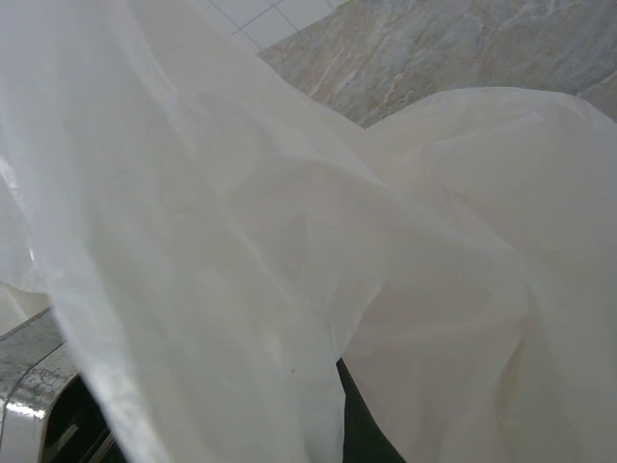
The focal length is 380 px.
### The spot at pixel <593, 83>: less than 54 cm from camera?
yep

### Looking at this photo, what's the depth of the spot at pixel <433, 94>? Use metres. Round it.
0.32 m

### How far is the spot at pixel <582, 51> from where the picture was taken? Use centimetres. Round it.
25 cm

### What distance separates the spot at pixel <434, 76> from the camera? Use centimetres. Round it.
33 cm

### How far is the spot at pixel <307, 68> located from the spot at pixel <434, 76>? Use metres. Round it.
0.19 m

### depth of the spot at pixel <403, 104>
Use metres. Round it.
0.34 m

